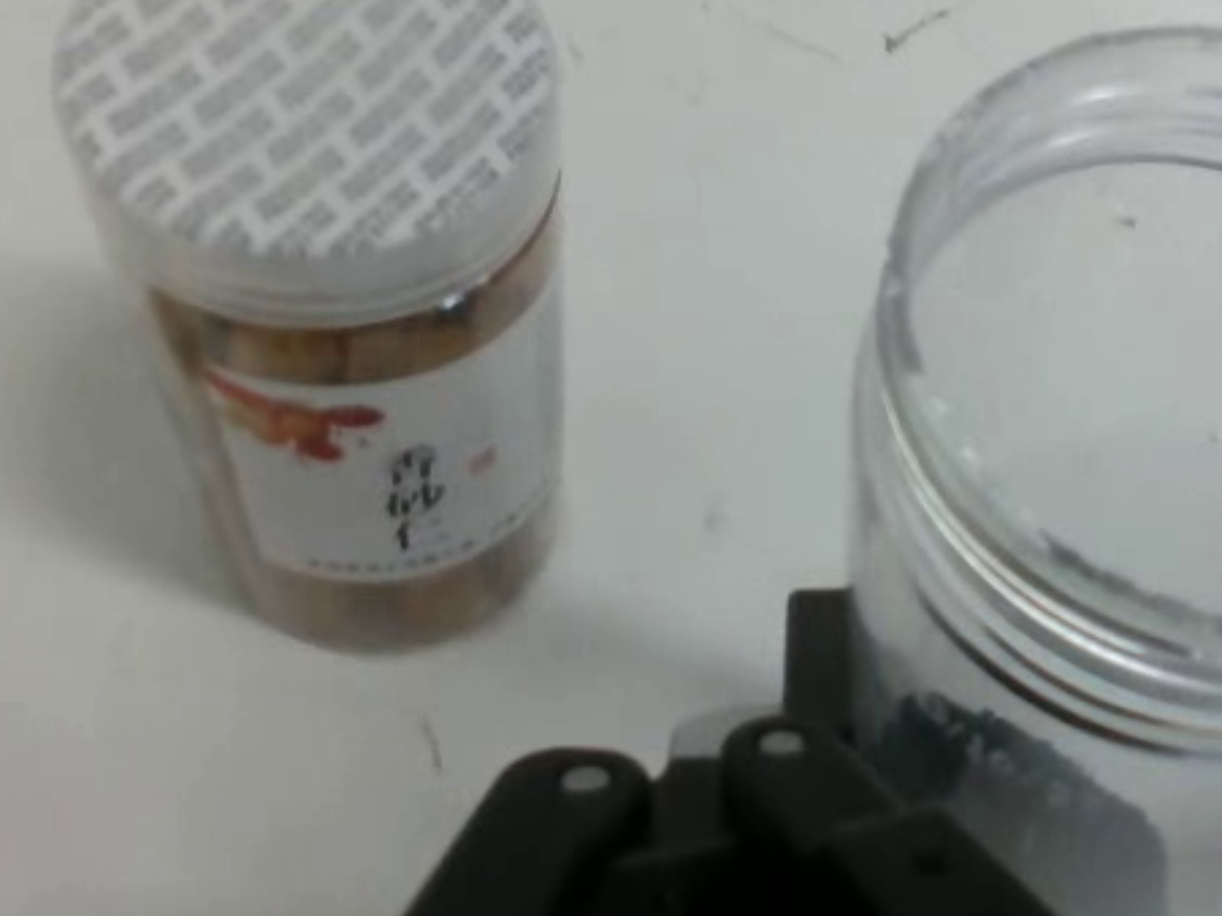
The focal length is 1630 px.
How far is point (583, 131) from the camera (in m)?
0.373
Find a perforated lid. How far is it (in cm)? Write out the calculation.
Location: (304, 90)
Edge pixels: (58, 112), (554, 112)
Apparent size = 554 − 58 = 496 px
Actual size ≈ 6.1 cm
Distance from the camera = focal length × actual size ÷ apparent size = 1630 × 6.1 ÷ 496 = 20.0 cm
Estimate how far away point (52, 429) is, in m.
0.316
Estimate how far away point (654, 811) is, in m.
0.143
